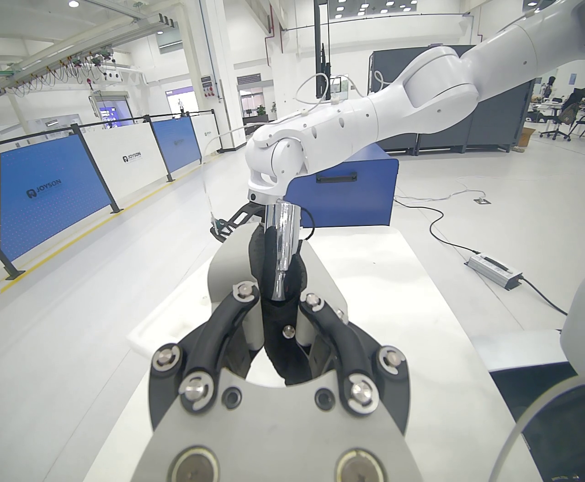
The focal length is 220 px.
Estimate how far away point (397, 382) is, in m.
0.06
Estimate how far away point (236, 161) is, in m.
5.16
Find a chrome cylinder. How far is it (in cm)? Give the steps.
Position in the image: (283, 215)
Edge pixels: (282, 201), (282, 300)
Span in pixels = 300 - 201 = 99 px
Real span ≈ 5.0 cm
Distance = focal length * real span / span in pixels = 220 * 5.0 / 99 = 11.1 cm
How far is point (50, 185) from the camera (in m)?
2.28
